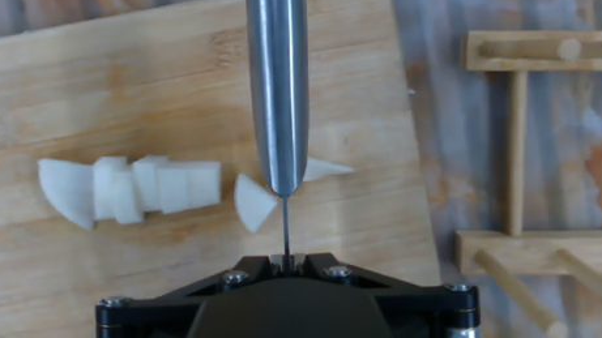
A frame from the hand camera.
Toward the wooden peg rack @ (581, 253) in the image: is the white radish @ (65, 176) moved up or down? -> down
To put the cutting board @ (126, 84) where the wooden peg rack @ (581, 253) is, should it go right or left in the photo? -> right
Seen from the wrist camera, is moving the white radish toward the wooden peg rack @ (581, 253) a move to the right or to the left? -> right
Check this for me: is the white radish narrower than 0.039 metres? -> yep
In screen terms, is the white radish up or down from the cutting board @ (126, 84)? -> down
